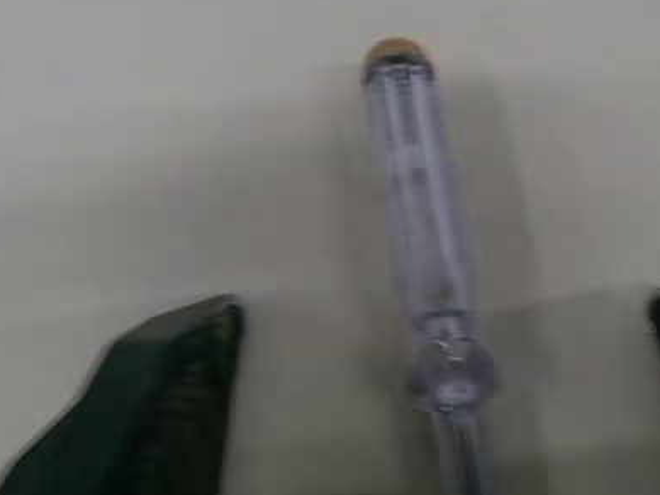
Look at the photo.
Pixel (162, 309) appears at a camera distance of 11.0 centimeters.
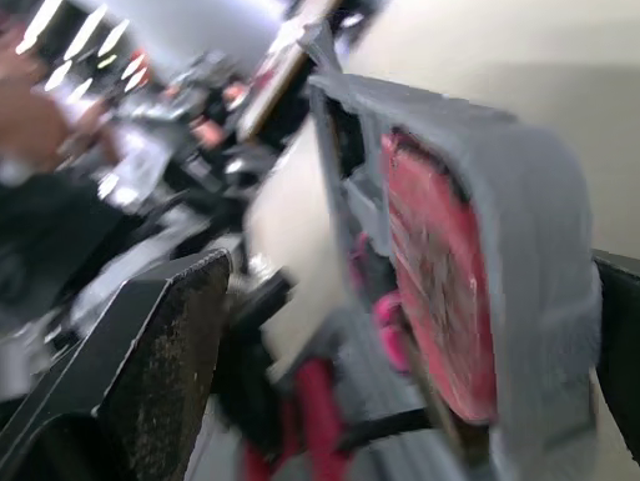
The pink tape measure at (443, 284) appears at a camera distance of 7.8 centimeters.
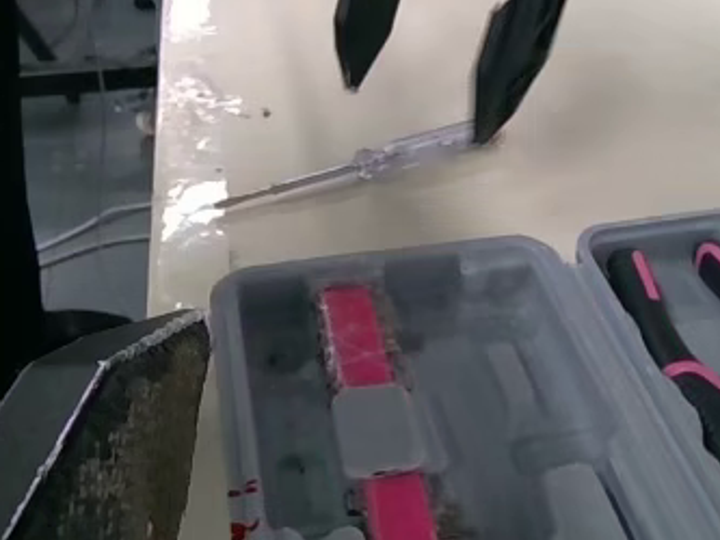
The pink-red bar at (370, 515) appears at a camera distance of 21.9 centimeters.
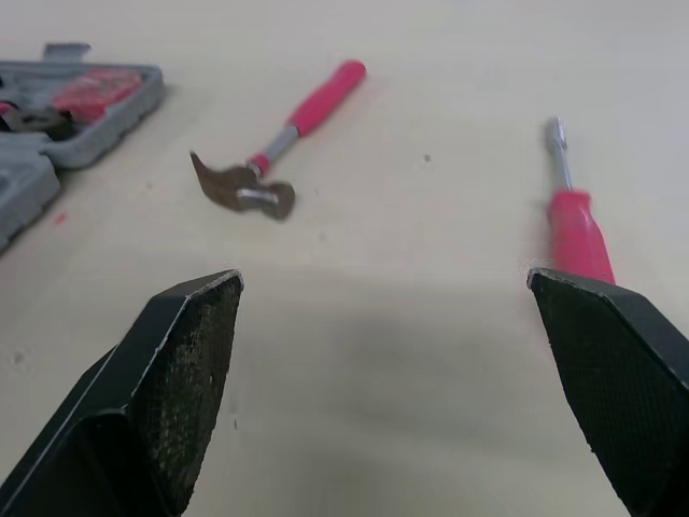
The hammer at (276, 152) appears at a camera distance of 25.8 centimeters.
